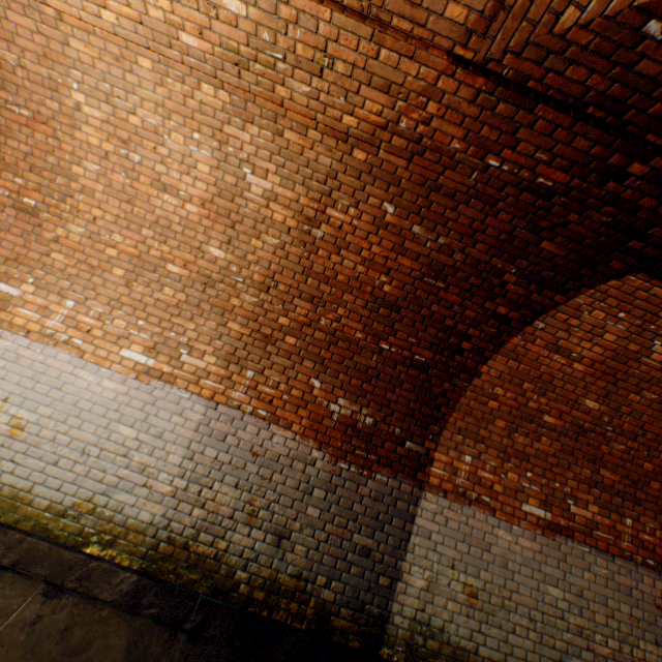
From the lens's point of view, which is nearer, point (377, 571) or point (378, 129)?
point (378, 129)

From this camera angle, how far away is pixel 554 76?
7.34 feet

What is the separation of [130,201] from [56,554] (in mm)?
3624

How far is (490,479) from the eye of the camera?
399 cm

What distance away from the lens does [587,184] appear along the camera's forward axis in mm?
2691

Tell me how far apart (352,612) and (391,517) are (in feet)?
3.09

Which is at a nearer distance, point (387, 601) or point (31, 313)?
point (387, 601)

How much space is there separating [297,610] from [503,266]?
410cm

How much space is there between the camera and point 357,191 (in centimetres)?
347

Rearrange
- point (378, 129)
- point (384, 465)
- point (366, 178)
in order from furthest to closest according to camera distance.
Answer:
1. point (384, 465)
2. point (366, 178)
3. point (378, 129)

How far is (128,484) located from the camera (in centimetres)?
332

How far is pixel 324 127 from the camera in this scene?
3.12 metres

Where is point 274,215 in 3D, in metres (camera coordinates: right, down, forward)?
(-0.64, -1.31, 3.76)

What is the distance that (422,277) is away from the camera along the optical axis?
3852 millimetres

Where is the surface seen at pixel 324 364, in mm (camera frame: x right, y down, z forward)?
(-82, 409, 4027)

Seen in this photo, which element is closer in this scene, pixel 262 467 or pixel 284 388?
pixel 262 467

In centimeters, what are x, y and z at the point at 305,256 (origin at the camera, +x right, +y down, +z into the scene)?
(-30, -88, 390)

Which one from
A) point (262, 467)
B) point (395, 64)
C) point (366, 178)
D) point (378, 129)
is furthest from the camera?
point (262, 467)

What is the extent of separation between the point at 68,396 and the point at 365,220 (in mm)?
3677

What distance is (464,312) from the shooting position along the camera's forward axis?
3959 millimetres

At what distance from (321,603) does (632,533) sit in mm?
3902

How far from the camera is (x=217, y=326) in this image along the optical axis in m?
3.96

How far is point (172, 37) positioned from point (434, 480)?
5.03 m
